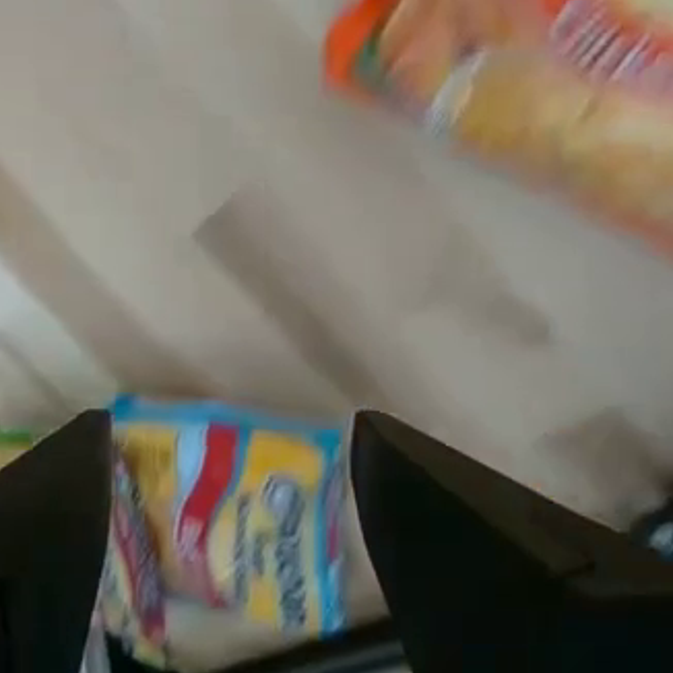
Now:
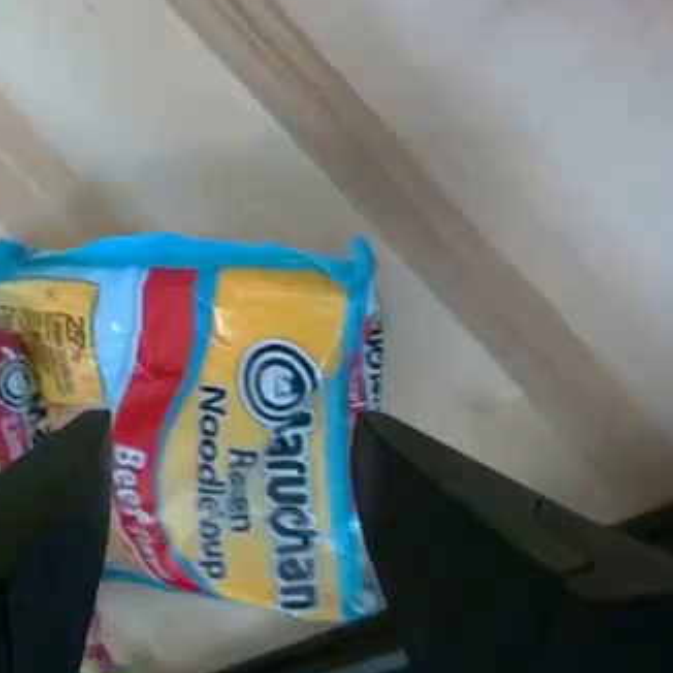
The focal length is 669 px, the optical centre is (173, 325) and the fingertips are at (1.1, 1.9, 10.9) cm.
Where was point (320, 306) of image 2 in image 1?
[309, 456]
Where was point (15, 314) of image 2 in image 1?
[125, 441]
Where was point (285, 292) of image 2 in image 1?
[288, 448]
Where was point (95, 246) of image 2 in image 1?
[177, 405]
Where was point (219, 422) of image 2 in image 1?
[247, 515]
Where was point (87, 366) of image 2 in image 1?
[169, 476]
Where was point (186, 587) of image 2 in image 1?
[223, 608]
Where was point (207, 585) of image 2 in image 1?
[236, 608]
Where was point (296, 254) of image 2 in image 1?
[298, 426]
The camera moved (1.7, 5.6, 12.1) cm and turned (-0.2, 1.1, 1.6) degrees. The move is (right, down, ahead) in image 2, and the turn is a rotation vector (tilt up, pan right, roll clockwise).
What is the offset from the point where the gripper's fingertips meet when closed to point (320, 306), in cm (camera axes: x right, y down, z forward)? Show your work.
Match in image 1: (309, 456)
Lens distortion: small
With the camera's turn undone = (309, 456) rotated by (0.2, -1.1, -1.6) degrees = (299, 449)
Parallax in y = 449 - 306 = 143 px
Pixels from centre = 449 - 325 = 124 px
Depth = (focal length * move down - pixels from centre * move ahead) / parallax = (669 * 5.6 - 124 * 12.1) / 143 = (3746.4 - 1500.4) / 143 = 2246 / 143 = 15.7 cm
Right of the camera = (x - centre x) * depth / focal length = (320 - 173) * 15.7 / 669 = 3.4 cm
Down from the camera = (y - centre y) * depth / focal length = (306 - 325) * 15.7 / 669 = -0.4 cm
From the fingertips = (right, down, depth) - fingertips = (3.4, -0.4, 15.7) - (1.1, 1.9, 10.9) = (2.3, -2.3, 4.8) cm
Would closing now pinch that exact spot? no
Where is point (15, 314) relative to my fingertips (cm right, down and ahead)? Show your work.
Match in image 1: (125, 441)
Lens distortion: small
With the camera's turn undone = (125, 441) rotated by (0.2, -1.1, -1.6) degrees = (115, 440)
Parallax in y = 440 - 314 = 126 px
Pixels from centre = 440 - 325 = 115 px
Depth = (focal length * move down - pixels from centre * move ahead) / parallax = (669 * 5.6 - 115 * 12.1) / 126 = (3746.4 - 1391.5) / 126 = 2354.9 / 126 = 18.7 cm
Right of the camera = (x - centre x) * depth / focal length = (15 - 173) * 18.7 / 669 = -4.4 cm
Down from the camera = (y - centre y) * depth / focal length = (314 - 325) * 18.7 / 669 = -0.3 cm
From the fingertips = (right, down, depth) - fingertips = (-4.4, -0.3, 18.7) - (1.1, 1.9, 10.9) = (-5.5, -2.2, 7.8) cm
Would closing now pinch that exact spot? no
